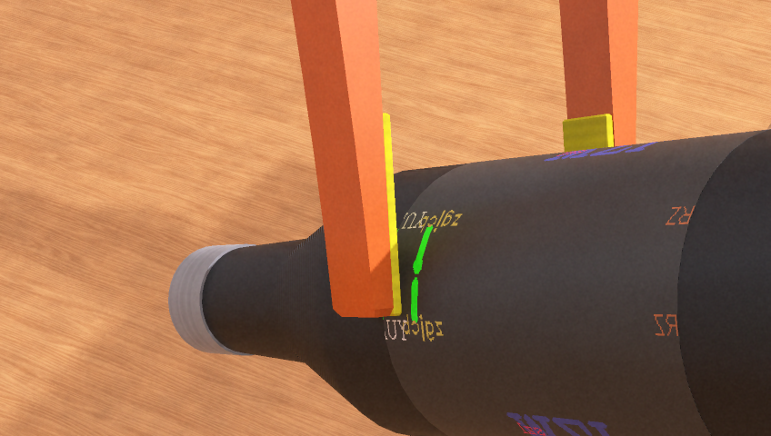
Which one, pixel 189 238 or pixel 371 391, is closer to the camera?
pixel 371 391

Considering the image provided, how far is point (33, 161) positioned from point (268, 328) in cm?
144.3

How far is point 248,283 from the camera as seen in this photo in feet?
1.11

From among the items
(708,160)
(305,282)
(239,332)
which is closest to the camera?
(708,160)

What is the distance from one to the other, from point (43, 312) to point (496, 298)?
4.287 ft

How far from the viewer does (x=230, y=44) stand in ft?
6.30

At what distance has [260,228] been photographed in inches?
62.60

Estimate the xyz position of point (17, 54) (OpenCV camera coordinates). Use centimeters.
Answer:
(-51.6, -23.0, 191.9)

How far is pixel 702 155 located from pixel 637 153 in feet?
0.06

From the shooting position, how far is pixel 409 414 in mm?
279

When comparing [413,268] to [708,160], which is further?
[413,268]

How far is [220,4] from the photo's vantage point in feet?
6.60

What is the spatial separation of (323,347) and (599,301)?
8.2 cm

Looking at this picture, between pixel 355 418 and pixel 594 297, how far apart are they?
1140 mm

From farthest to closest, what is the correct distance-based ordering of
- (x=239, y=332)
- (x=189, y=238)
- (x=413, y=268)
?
(x=189, y=238) → (x=239, y=332) → (x=413, y=268)

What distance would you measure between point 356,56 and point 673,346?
8.6 centimetres

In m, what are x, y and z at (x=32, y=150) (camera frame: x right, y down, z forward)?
(-0.447, -0.086, 1.731)

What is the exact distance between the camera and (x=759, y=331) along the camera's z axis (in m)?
0.20

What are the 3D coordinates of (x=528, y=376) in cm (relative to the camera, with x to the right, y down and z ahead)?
(2.5, 2.8, 24.0)

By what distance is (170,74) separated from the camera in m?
1.86

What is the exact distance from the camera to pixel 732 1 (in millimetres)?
1970

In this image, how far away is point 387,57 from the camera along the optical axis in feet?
6.16
